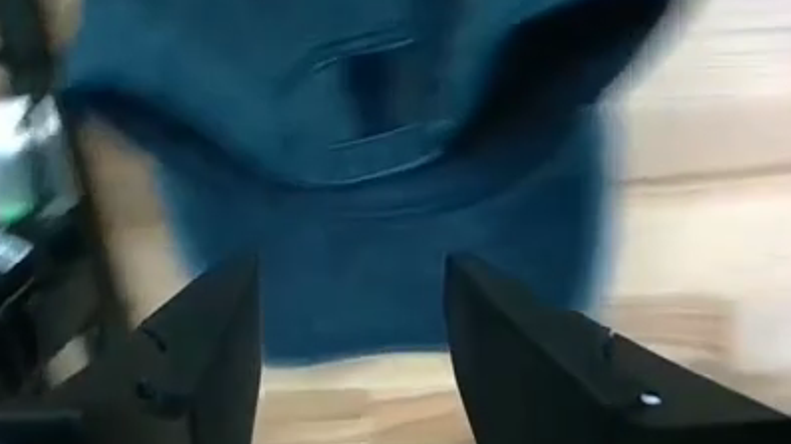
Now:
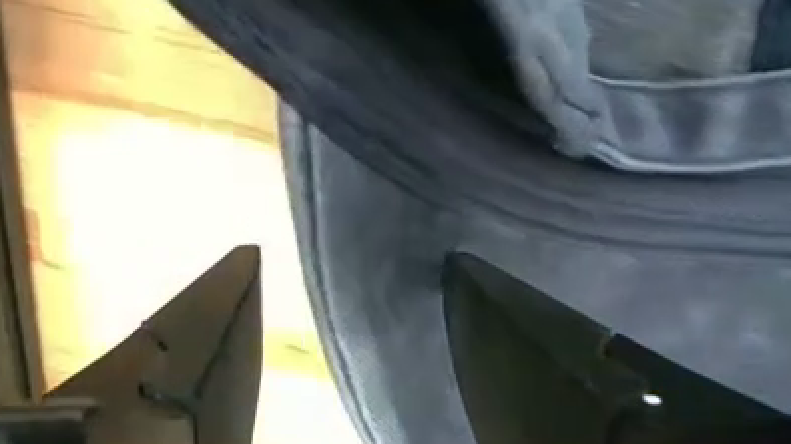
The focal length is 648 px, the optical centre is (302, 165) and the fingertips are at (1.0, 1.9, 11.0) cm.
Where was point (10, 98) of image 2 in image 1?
[119, 236]
